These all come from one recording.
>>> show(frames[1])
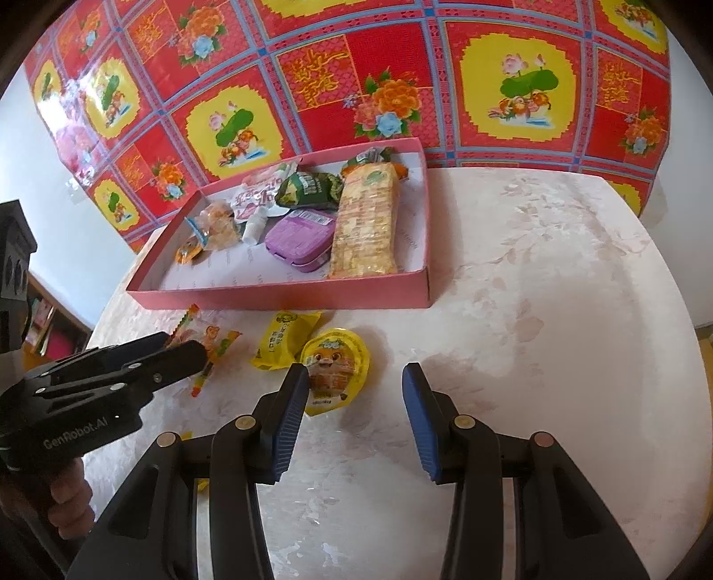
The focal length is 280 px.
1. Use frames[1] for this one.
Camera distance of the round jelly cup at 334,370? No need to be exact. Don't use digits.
one hundred twenty-three millimetres
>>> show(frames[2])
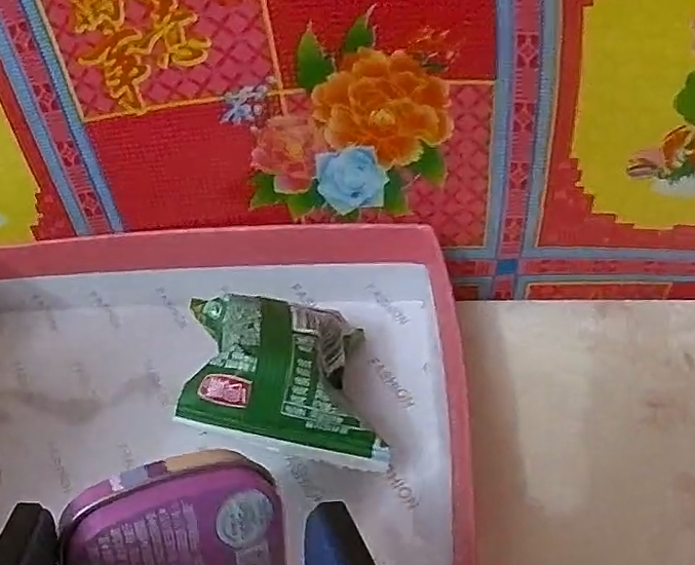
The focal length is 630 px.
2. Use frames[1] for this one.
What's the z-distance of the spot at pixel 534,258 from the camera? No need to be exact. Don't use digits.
one hundred forty-nine millimetres
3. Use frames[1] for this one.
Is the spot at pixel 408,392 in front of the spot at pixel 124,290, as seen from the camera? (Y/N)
Y
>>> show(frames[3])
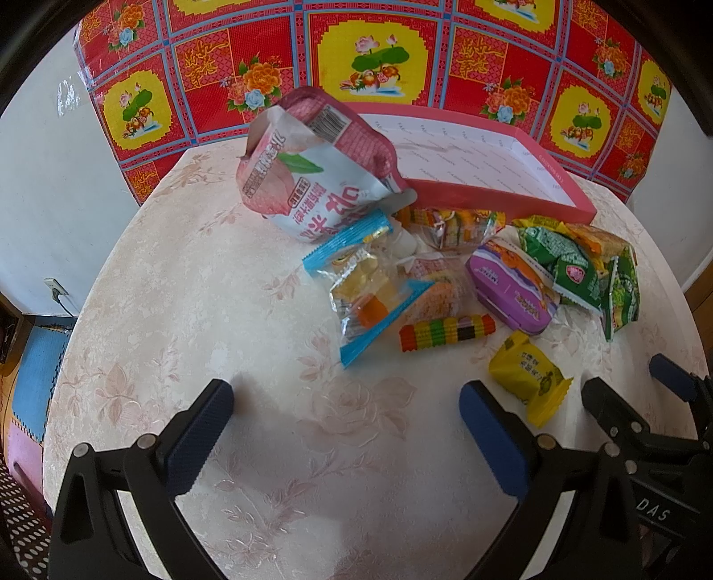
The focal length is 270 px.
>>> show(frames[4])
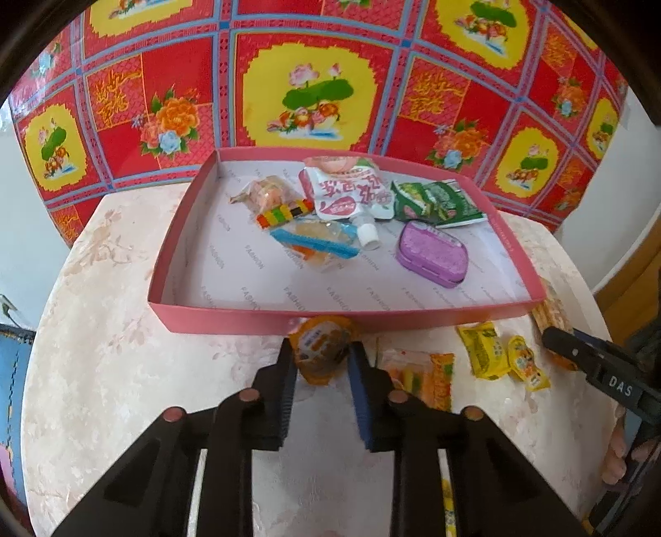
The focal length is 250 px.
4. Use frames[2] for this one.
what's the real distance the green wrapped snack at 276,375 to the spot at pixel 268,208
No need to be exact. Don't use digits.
seventy-four millimetres
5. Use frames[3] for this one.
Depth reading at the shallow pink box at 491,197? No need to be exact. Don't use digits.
one hundred fifty-two millimetres
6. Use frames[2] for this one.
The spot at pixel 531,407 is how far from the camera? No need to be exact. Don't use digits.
one hundred ninety-four millimetres
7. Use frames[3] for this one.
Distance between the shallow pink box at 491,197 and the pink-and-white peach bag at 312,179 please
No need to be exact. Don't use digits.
one hundred twenty-two millimetres
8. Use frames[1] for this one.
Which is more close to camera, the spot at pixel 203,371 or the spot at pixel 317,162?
the spot at pixel 203,371
